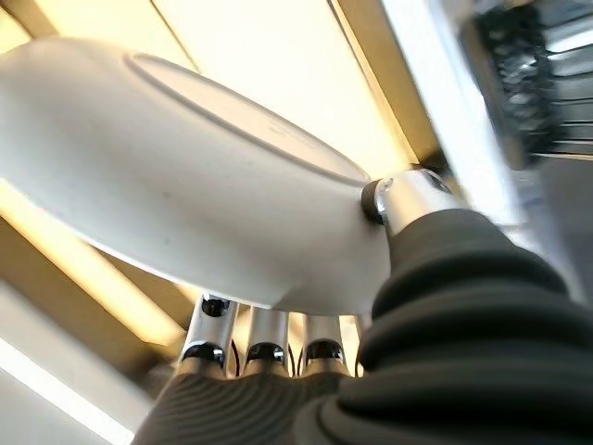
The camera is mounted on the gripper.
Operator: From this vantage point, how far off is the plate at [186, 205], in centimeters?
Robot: 7.7 cm
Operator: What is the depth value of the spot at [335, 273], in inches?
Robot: 3.6 in
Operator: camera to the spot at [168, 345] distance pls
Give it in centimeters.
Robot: 58.5 cm
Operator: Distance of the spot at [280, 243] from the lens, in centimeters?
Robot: 8.5 cm
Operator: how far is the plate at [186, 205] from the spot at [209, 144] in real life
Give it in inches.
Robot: 0.8 in
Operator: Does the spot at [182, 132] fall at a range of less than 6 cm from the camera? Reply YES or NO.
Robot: NO
